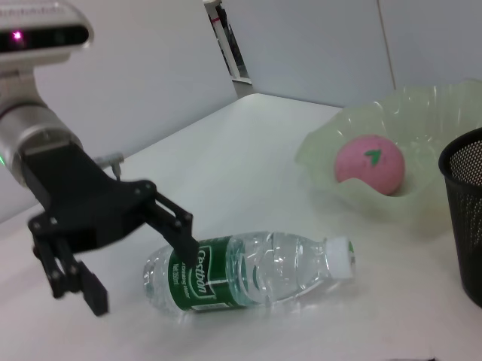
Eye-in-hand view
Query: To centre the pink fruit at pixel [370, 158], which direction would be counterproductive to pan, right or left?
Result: left
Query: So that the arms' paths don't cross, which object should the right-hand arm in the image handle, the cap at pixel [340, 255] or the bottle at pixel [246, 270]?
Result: the cap
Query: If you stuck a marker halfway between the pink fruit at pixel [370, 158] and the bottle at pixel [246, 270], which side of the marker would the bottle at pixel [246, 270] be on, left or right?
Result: left
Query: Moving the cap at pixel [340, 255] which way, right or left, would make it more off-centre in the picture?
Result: right
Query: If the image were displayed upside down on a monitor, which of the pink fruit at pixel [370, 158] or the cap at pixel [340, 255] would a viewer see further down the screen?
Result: the pink fruit
